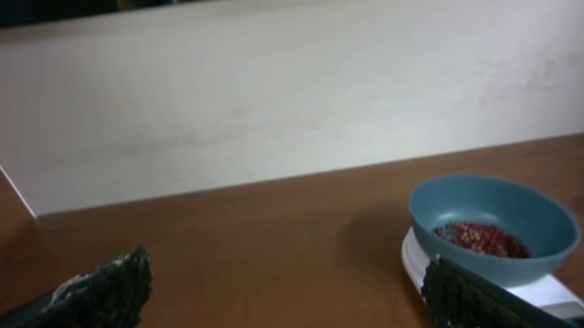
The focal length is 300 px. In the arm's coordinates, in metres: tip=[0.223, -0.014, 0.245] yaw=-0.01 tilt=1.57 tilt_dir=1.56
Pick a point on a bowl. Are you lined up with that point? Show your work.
Bowl: at (495, 201)
Going straight down, the gripper lands: below the image
Error right in the image ≈ 0.256 m
Error up in the image ≈ 0.271 m
Image right, in the arm's axes = (cos(yaw), sin(yaw)) = (cos(-0.01), sin(-0.01)) = (1.000, -0.010)
Image up, in the arm's axes = (-sin(yaw), cos(yaw)) = (0.010, 1.000)
Move = error right × image right + error up × image up = 0.256 × (1.000, -0.010) + 0.271 × (0.010, 1.000) = (0.259, 0.268) m
New position = tip + move = (0.223, -0.014) + (0.259, 0.268) = (0.482, 0.254) m
Length of the move = √(0.259² + 0.268²) = 0.373 m
Lined up (within 0.02 m)? 0.373 ≥ 0.02, so no
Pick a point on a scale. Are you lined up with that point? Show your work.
Scale: at (546, 292)
Going straight down, the gripper lands: below the image
Error right in the image ≈ 0.254 m
Error up in the image ≈ 0.162 m
Image right, in the arm's axes = (cos(yaw), sin(yaw)) = (cos(-0.01), sin(-0.01)) = (1.000, -0.010)
Image up, in the arm's axes = (-sin(yaw), cos(yaw)) = (0.010, 1.000)
Move = error right × image right + error up × image up = 0.254 × (1.000, -0.010) + 0.162 × (0.010, 1.000) = (0.256, 0.159) m
New position = tip + move = (0.223, -0.014) + (0.256, 0.159) = (0.479, 0.145) m
Length of the move = √(0.256² + 0.159²) = 0.301 m
Lined up (within 0.02 m)? 0.301 ≥ 0.02, so no
